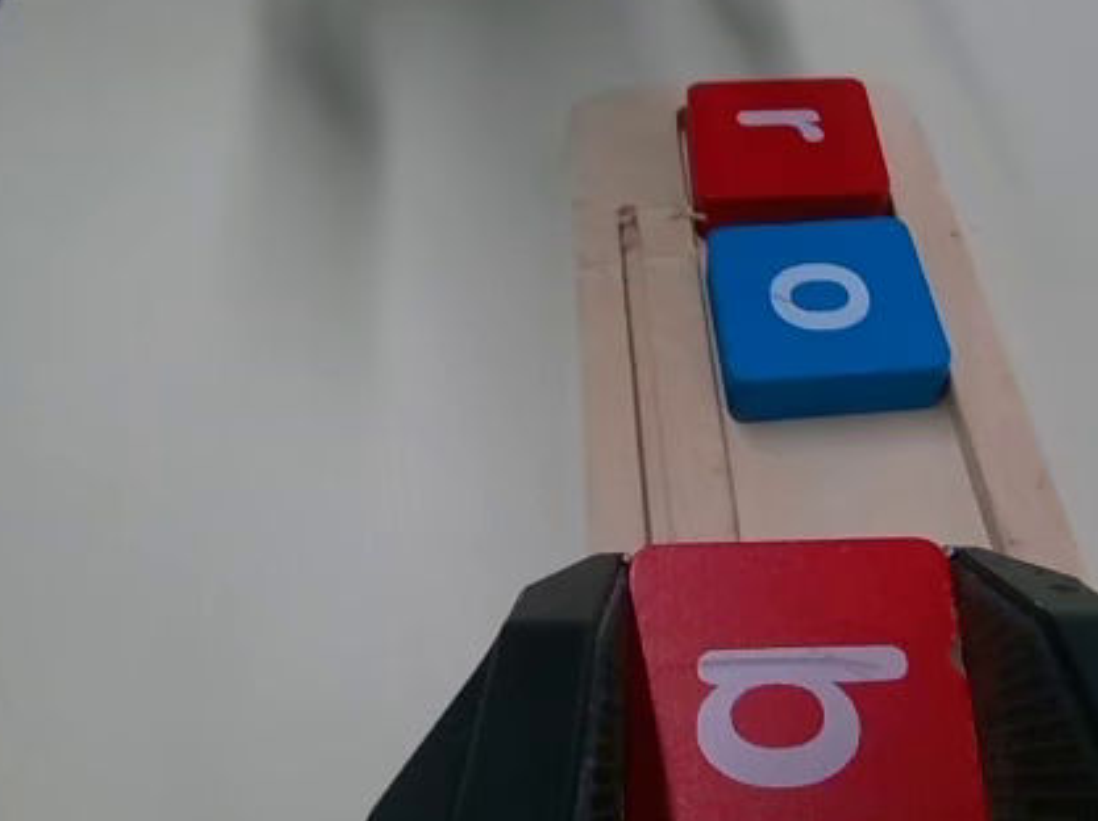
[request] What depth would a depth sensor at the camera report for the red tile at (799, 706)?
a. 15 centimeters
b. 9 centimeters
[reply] b.
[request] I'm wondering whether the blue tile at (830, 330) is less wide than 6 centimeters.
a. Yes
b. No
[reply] a.
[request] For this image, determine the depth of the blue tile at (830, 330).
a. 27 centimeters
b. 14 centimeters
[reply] b.
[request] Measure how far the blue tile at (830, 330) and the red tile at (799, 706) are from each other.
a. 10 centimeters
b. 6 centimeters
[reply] b.
